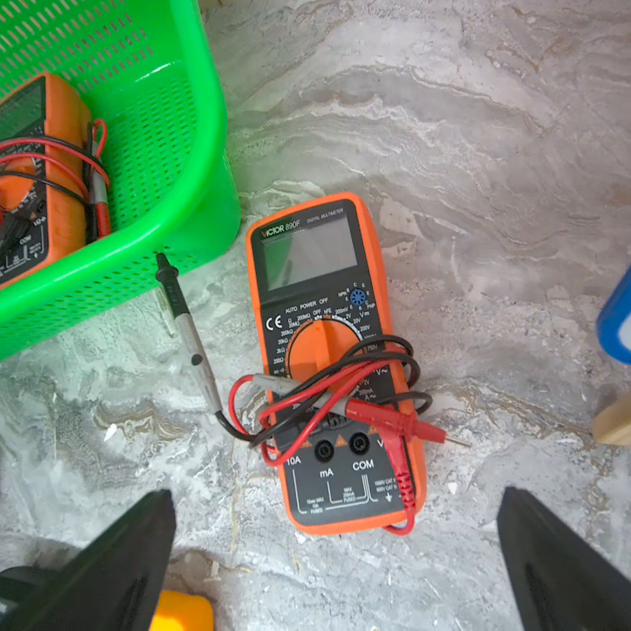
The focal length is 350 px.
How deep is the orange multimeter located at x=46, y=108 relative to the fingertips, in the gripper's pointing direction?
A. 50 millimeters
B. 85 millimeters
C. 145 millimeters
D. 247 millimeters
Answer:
D. 247 millimeters
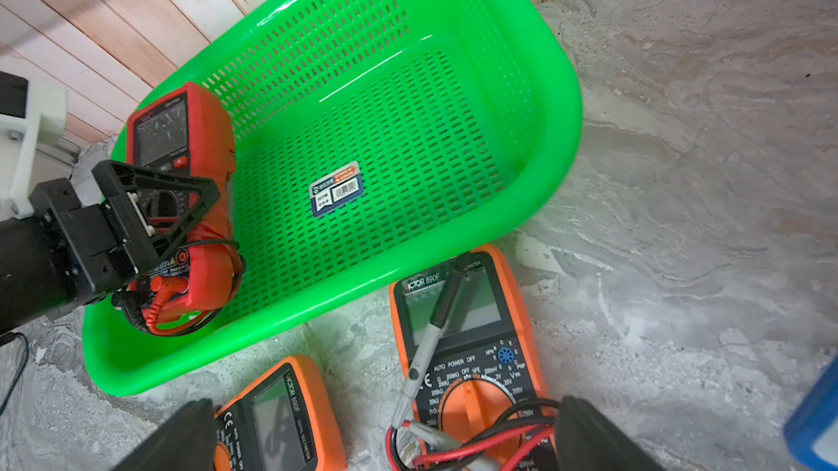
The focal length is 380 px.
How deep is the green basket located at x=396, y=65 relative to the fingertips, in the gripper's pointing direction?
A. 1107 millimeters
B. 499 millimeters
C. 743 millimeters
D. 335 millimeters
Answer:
D. 335 millimeters
